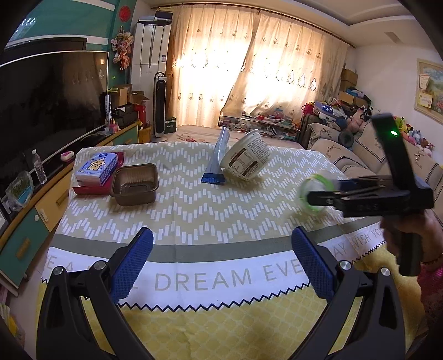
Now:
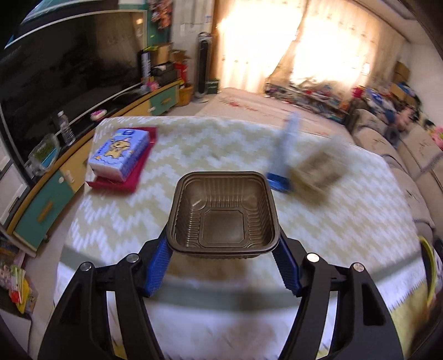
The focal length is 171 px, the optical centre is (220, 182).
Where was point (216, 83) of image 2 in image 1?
[173, 122]
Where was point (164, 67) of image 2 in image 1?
[124, 109]
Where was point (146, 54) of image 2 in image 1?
[108, 96]
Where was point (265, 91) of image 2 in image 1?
[219, 124]
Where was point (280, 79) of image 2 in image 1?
[233, 110]
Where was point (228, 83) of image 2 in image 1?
[185, 120]
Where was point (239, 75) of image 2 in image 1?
[194, 112]
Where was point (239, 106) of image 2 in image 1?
[195, 141]
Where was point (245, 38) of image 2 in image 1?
[198, 75]
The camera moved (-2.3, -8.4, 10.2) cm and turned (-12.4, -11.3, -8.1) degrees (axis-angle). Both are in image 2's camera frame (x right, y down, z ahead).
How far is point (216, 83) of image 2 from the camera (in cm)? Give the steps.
In image 1: (173, 122)
Lens distortion: too large to triangulate
Depth by eye ≈ 212.1 cm
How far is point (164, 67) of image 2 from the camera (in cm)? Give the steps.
In image 1: (124, 109)
Lens distortion: too large to triangulate
Depth by eye ≈ 136.7 cm
